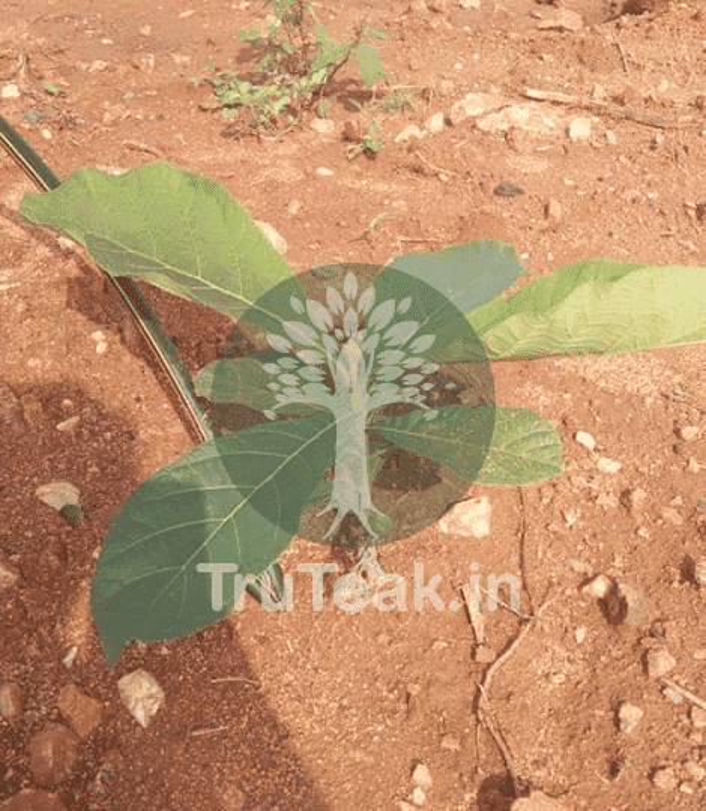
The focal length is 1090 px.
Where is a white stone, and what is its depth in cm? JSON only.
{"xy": [141, 696], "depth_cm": 67.0}
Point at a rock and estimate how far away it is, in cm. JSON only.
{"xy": [520, 120], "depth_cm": 110.2}
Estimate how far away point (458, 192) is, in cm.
100.7
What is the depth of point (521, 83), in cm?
116.7
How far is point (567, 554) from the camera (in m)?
0.747
